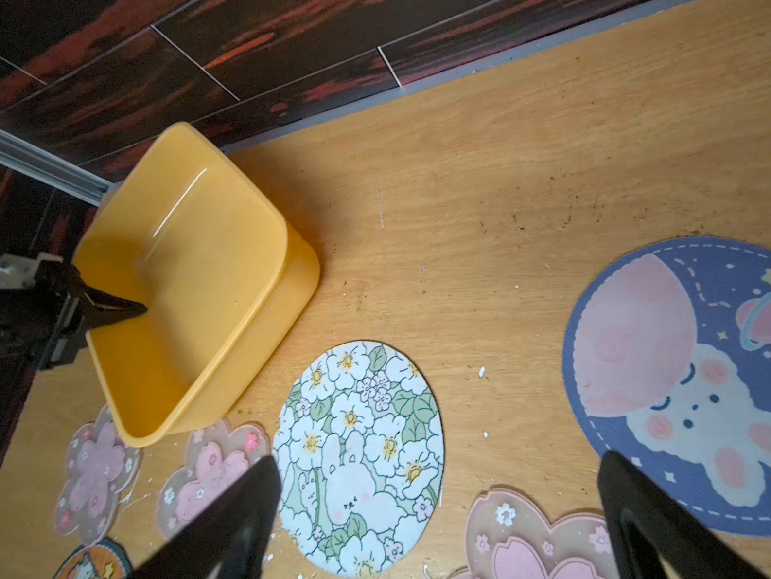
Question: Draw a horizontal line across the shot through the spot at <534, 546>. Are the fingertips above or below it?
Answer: Above.

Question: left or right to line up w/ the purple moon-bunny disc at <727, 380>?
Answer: Right.

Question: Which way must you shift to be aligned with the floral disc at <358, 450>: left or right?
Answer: Left.

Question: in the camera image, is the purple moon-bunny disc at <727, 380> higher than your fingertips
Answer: Yes.

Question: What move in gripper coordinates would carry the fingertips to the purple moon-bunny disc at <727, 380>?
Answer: Right: 0.195 m, then down: 0.058 m, then forward: 0.104 m.

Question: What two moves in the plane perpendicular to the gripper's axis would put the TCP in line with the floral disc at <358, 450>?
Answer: Left: 0.063 m, then down: 0.166 m.

